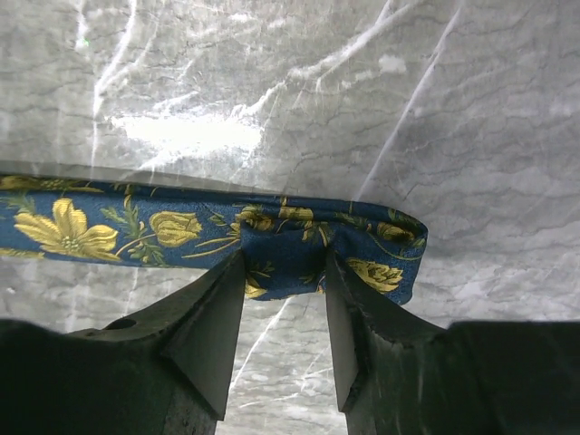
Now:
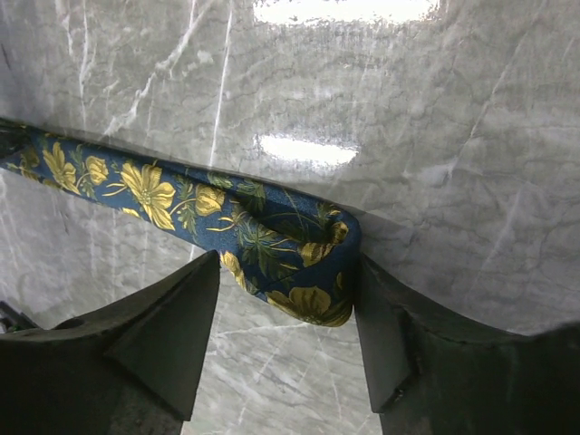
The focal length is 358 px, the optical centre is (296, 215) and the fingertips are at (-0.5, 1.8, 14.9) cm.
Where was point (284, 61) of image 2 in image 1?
[521, 74]
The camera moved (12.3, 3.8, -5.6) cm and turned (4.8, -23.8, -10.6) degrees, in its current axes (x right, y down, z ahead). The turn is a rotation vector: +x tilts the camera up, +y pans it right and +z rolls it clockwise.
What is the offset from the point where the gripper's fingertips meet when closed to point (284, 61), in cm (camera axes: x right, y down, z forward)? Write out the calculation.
In image 1: (521, 74)
Lens distortion: small
With the camera's turn undone = (521, 74) rotated by (-4.8, 23.8, 10.6) degrees = (847, 127)
Disparity in x = 847 − 284 = 563 px
Pixels from centre = 847 − 296 = 551 px
Depth = (focal length × move right − pixels from centre × move ahead) / disparity = (358 × 12.3 − 551 × (-5.6)) / 563 = (4403.4 − (-3085.6)) / 563 = 7489 / 563 = 13.3 cm
Right of the camera = (x − centre x) × depth / focal length = (284 − 296) × 13.3 / 358 = -0.4 cm
Down from the camera = (y − centre y) × depth / focal length = (61 − 215) × 13.3 / 358 = -5.7 cm
From the fingertips = (right, down, depth) − fingertips = (-0.4, -5.7, 13.3) − (-0.5, 1.8, 14.9) = (0.1, -7.5, -1.6) cm
Is that point where the fingertips would close? no
